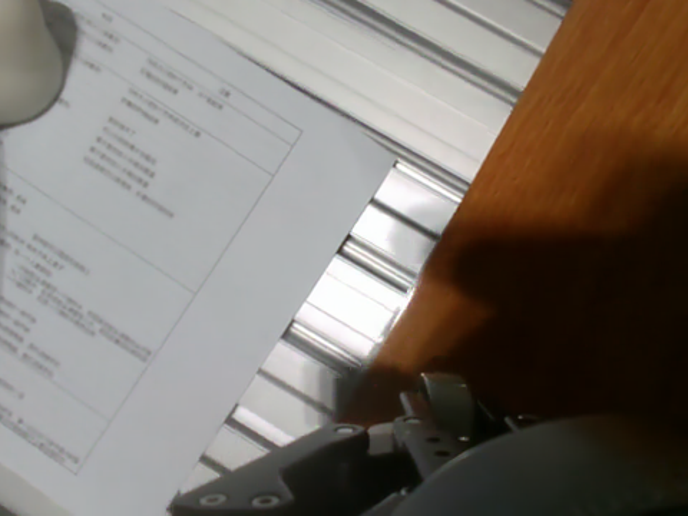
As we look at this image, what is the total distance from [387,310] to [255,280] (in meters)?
0.06

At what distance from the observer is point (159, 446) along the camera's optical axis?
0.28 meters

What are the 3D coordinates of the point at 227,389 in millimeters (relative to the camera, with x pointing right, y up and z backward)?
(-51, -57, -283)

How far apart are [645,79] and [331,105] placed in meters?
0.13

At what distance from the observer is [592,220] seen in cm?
27.4

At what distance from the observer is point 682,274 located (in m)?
0.27

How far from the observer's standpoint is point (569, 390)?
273 mm

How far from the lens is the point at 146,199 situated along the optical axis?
0.939 feet

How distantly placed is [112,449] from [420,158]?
186mm

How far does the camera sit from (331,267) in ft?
0.92

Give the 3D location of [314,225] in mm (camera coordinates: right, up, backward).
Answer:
(-13, 14, -282)

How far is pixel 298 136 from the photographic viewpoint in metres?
0.28

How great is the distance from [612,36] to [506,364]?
145 millimetres

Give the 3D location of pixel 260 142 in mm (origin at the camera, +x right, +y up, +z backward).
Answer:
(-37, 51, -284)

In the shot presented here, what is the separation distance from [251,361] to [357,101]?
12.3 centimetres

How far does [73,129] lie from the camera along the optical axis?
289 millimetres

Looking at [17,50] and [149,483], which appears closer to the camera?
[17,50]

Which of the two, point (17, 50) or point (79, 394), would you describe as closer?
point (17, 50)

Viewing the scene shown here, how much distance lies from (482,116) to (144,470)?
0.21 metres

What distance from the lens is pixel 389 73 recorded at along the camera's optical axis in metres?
0.28
